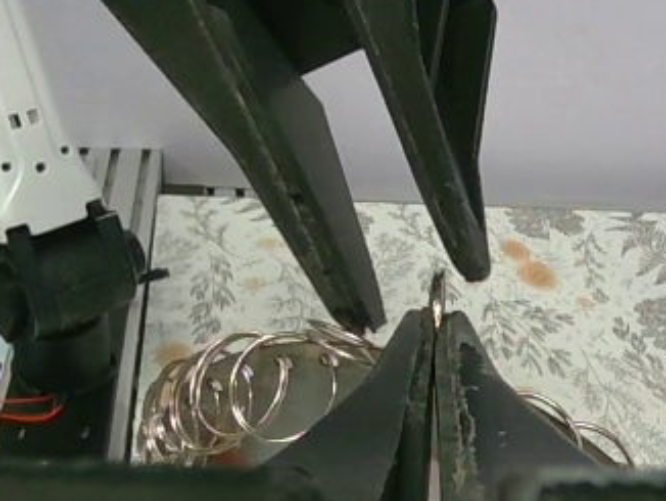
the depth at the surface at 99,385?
~23.7in
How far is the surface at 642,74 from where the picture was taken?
~33.0in
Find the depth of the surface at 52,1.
~29.5in
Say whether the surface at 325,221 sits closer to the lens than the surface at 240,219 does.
Yes
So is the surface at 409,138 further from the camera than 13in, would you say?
No
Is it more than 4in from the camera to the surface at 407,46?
Yes
